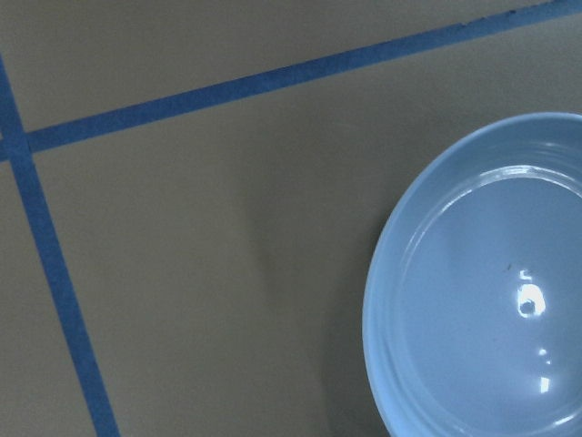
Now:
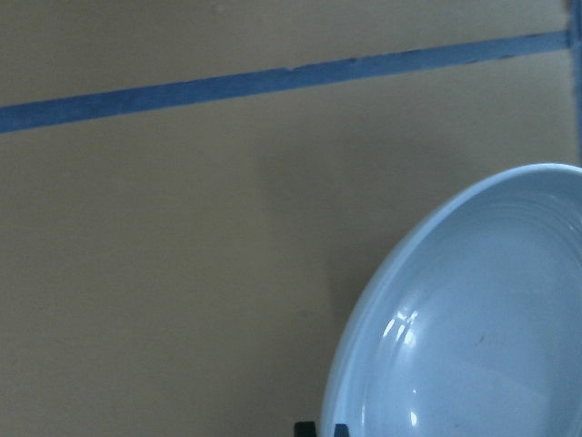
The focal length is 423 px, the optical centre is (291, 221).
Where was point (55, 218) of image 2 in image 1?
[299, 157]
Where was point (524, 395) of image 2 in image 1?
out of view
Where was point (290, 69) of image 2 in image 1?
[465, 24]
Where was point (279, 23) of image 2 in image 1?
out of view
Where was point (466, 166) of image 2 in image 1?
out of view
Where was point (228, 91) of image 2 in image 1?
[419, 46]
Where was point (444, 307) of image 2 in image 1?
out of view
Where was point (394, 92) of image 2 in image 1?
[550, 34]
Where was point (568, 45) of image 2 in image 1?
out of view
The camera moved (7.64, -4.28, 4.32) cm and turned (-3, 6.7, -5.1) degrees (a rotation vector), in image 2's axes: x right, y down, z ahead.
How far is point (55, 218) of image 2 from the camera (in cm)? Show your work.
Match in image 1: (299, 157)
Lens distortion: small
Without the rotation = (299, 157) rotated by (3, -6.7, 5.1) degrees = (256, 133)
Disparity in x = 256 - 55 = 201 px
Pixels from centre = 256 - 291 = -35 px
Depth = (focal length * move right - pixels from centre * move ahead) / disparity = (423 * 7.64 - (-35) * 4.32) / 201 = (3231.72 - (-151.2)) / 201 = 3382.92 / 201 = 16.8 cm
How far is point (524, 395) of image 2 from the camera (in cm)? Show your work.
Match in image 1: out of view, so can't triangulate
Depth: about 21.0 cm
